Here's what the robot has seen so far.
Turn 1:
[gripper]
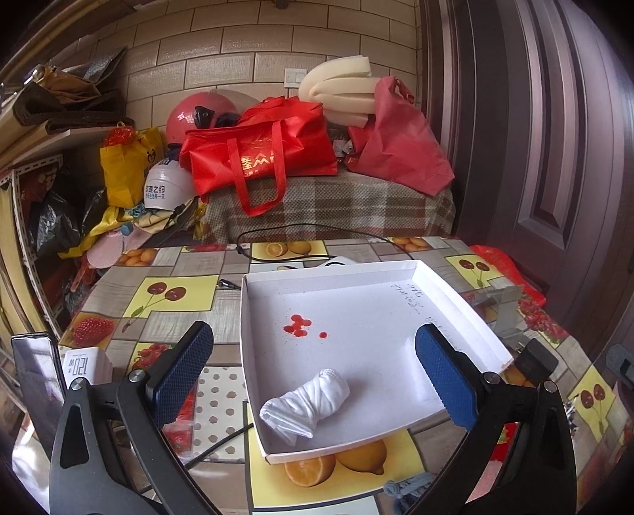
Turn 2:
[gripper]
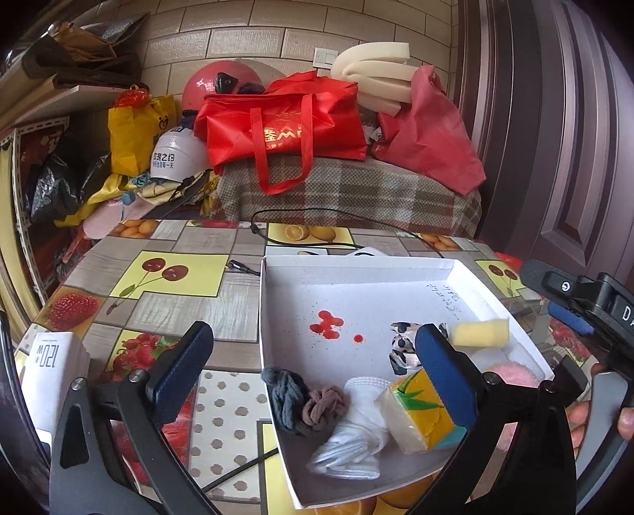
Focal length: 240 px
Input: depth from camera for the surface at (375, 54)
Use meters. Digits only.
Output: 0.443
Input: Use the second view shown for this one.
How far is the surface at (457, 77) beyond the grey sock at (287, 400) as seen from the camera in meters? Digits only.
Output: 0.449
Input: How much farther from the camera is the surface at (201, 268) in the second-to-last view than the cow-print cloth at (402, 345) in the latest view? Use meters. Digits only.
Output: 0.219
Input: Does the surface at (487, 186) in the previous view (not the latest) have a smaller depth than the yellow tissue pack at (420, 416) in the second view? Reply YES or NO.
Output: NO
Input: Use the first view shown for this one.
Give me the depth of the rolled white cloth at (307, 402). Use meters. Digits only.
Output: 0.182
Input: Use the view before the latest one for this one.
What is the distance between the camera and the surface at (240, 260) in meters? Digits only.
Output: 0.461
